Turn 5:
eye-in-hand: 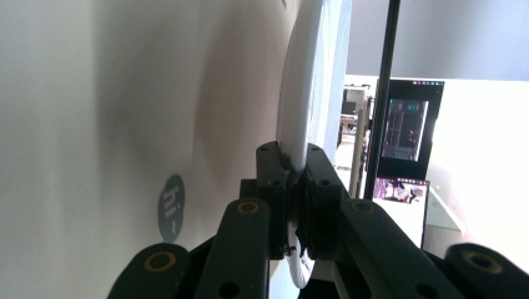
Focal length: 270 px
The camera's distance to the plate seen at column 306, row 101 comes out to 9 cm.
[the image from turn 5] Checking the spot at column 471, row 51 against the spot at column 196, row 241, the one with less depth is the spot at column 196, row 241.
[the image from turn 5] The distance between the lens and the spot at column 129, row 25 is 9 cm.
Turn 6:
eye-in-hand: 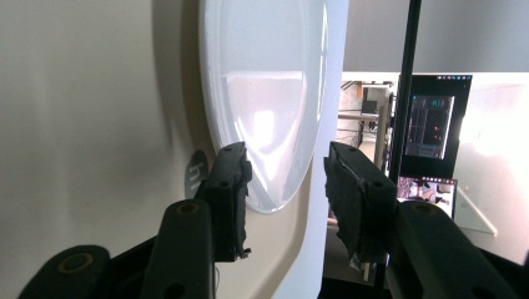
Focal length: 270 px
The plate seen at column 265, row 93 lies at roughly 19 cm from the camera.
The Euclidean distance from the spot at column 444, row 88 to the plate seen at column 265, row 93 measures 163 cm.
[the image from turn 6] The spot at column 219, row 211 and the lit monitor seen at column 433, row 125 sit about 176 cm from each other.
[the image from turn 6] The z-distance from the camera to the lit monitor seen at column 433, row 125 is 153 cm.
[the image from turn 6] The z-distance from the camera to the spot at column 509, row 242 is 267 cm.
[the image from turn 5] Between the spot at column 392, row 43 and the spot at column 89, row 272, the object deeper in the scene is the spot at column 392, row 43.
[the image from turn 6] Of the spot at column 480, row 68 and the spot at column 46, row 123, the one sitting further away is the spot at column 480, row 68.
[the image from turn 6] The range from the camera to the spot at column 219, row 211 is 8 cm.
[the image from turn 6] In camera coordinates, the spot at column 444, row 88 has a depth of 146 cm.
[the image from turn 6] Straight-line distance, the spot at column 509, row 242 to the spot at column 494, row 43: 242 cm.
